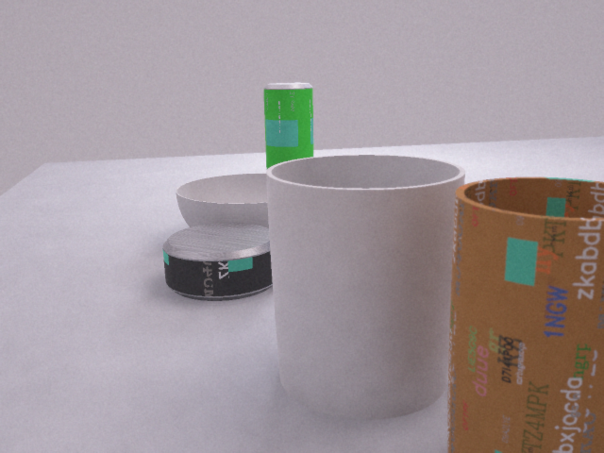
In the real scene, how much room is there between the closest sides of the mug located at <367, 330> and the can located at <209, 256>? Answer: Roughly 1.8 inches.
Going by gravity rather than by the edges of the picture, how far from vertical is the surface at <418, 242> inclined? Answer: Roughly 1 deg.
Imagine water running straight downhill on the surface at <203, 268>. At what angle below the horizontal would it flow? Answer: Roughly 90 deg.
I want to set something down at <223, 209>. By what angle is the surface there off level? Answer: Roughly 86 deg.
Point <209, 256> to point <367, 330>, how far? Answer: Roughly 6.7 inches.
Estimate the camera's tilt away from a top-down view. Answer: Roughly 74 deg.
